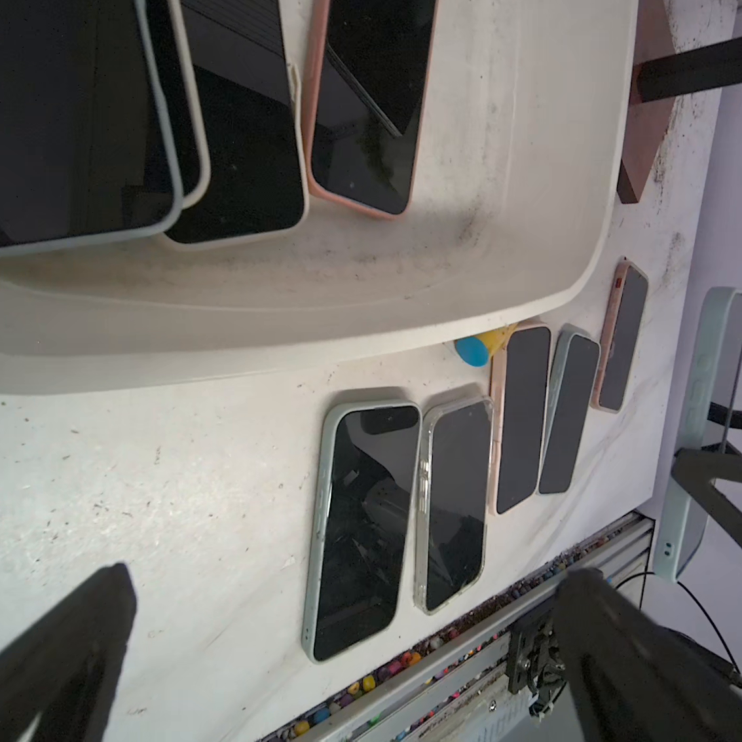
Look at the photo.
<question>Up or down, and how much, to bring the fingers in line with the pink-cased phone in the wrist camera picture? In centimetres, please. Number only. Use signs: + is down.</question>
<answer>-10</answer>
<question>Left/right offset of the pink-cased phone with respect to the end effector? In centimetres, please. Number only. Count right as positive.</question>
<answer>1</answer>
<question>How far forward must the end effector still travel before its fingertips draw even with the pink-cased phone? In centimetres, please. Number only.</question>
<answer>20</answer>
